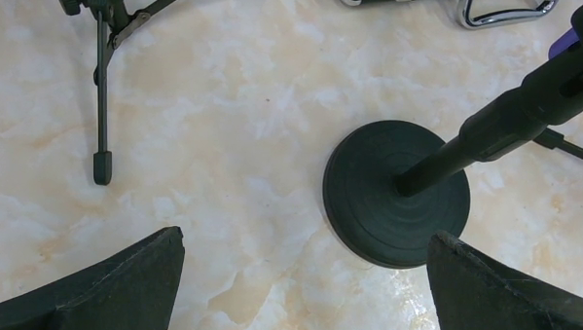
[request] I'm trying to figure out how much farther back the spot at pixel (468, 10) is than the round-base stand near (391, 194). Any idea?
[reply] roughly 60mm
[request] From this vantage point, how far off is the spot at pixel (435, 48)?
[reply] roughly 360mm
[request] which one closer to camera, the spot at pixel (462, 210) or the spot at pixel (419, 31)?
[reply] the spot at pixel (462, 210)
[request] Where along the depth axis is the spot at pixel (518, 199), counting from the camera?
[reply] roughly 327mm
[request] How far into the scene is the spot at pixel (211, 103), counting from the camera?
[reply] roughly 312mm
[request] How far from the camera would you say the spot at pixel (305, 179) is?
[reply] roughly 304mm
